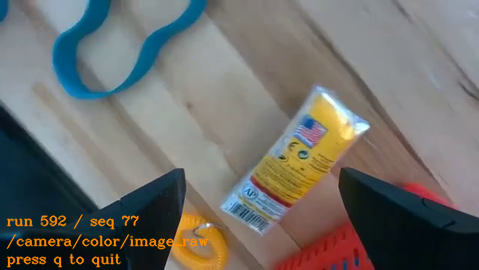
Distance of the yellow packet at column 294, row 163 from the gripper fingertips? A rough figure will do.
About 26 mm straight-line.
